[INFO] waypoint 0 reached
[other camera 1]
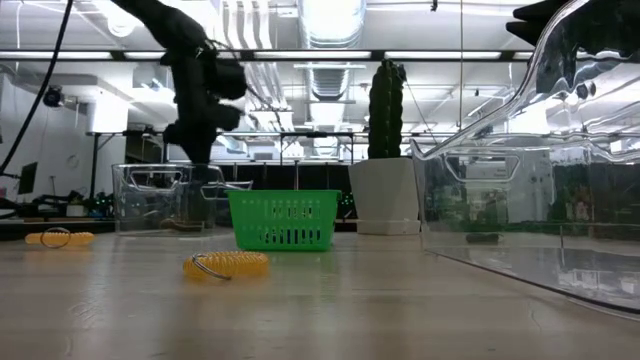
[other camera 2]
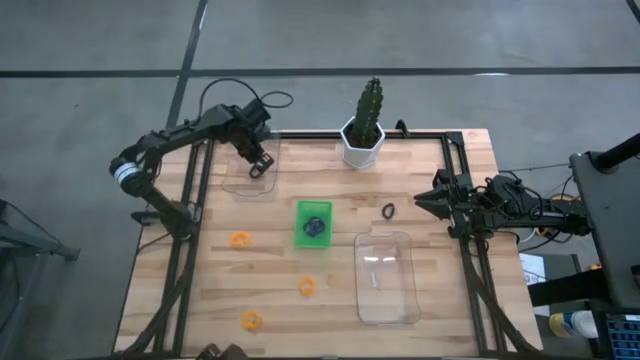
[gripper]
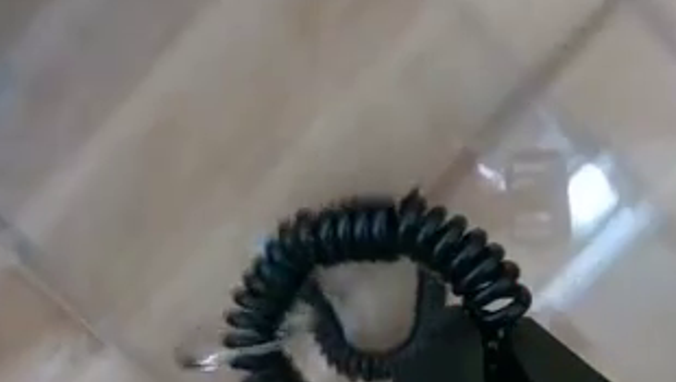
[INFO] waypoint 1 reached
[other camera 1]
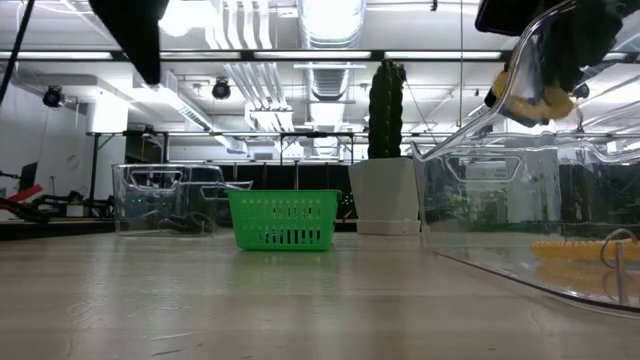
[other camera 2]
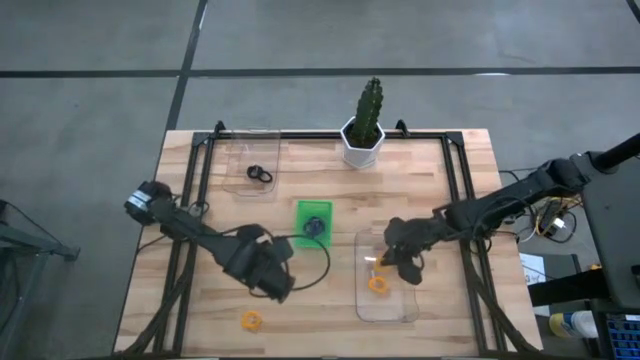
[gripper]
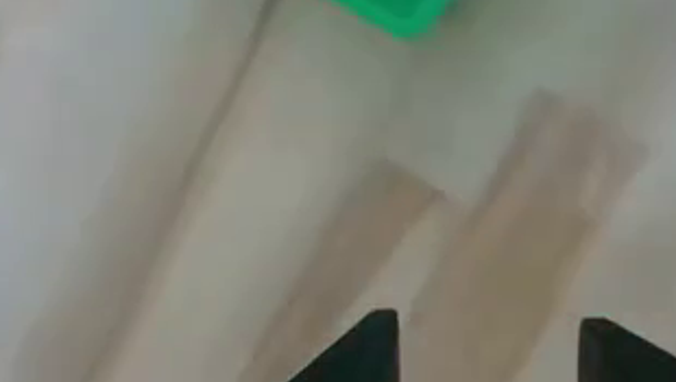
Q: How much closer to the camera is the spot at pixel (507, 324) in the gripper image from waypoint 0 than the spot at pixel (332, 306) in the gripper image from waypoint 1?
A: 180 mm
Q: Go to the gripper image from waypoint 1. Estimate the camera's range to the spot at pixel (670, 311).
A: Approximately 243 mm
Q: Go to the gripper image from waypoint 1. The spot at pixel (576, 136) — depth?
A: Approximately 253 mm
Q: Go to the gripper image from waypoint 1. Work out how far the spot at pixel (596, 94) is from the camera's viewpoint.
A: Approximately 251 mm
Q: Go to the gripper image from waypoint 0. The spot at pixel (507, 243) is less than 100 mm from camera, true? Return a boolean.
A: False
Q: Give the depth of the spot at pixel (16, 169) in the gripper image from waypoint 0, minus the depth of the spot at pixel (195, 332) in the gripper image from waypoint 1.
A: -51 mm
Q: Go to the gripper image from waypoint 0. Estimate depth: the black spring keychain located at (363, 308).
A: Approximately 232 mm
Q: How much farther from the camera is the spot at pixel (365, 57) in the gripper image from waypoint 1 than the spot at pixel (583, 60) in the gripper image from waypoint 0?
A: 55 mm
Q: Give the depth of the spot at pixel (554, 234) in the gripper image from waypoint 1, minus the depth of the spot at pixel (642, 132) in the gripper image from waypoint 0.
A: 36 mm
